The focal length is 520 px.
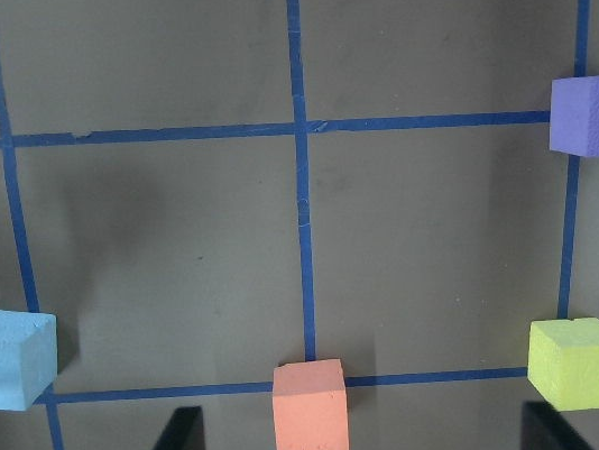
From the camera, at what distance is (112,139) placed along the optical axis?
440 millimetres

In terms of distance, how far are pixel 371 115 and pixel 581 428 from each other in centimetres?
37.2

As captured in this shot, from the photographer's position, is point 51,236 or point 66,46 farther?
point 51,236

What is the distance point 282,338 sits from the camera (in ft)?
1.57

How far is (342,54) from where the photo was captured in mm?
422

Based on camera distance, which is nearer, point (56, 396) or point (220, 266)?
point (220, 266)

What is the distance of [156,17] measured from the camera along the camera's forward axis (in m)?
0.42

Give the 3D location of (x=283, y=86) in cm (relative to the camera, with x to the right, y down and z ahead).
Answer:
(-1.3, -11.4, 42.9)

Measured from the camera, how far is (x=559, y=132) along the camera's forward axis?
1.363 ft

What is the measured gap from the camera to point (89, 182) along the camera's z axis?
0.45 metres

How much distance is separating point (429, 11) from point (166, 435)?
0.39 metres

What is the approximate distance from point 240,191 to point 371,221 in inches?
4.61

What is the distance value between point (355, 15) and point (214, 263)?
24.0 cm

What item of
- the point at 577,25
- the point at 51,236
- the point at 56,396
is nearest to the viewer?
the point at 577,25

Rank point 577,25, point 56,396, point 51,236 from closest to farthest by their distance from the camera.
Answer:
point 577,25
point 51,236
point 56,396

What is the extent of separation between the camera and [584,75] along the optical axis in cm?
42.3

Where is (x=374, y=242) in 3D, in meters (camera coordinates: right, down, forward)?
(0.066, 0.016, 0.458)

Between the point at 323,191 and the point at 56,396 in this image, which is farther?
the point at 56,396

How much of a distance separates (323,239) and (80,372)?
0.842 ft

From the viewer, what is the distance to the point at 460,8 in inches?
16.25

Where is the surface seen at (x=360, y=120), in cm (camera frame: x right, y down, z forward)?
(5.1, -8.8, 43.4)

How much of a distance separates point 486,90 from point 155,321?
353 mm

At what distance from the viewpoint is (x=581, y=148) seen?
0.38 m
